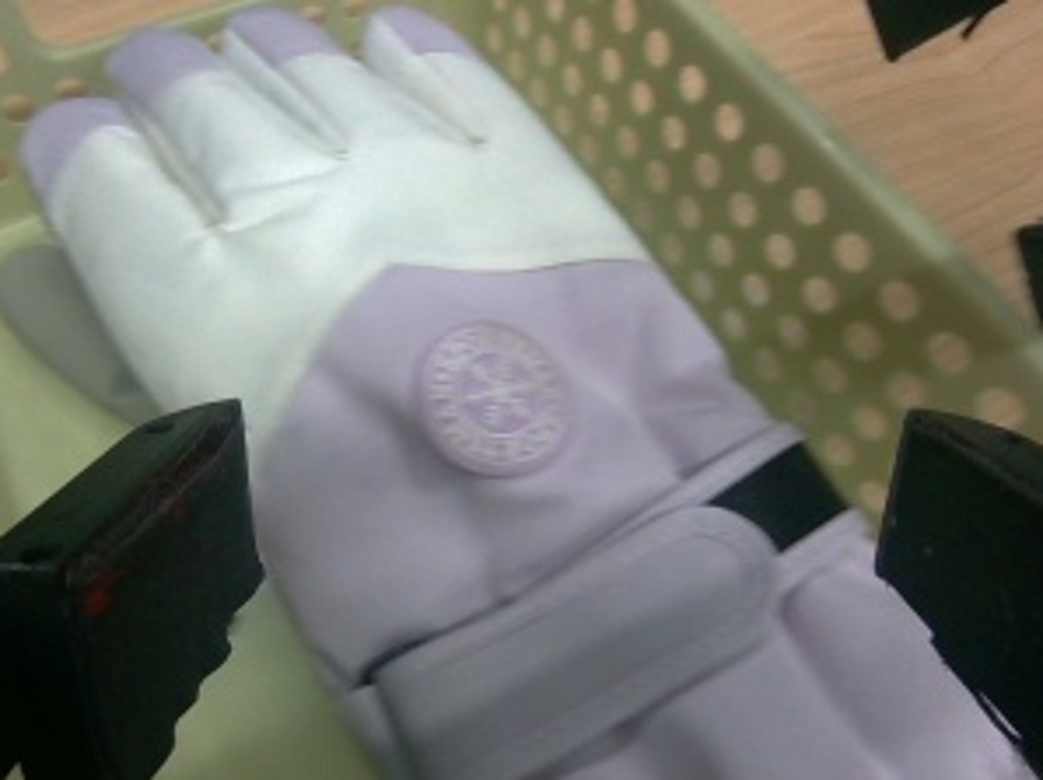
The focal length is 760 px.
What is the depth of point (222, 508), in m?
0.081
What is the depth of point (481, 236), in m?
0.156
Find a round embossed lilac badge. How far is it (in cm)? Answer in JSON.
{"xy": [495, 393], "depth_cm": 13.9}
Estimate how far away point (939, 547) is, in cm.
8.6
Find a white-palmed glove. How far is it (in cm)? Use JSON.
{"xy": [358, 264], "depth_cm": 14.5}
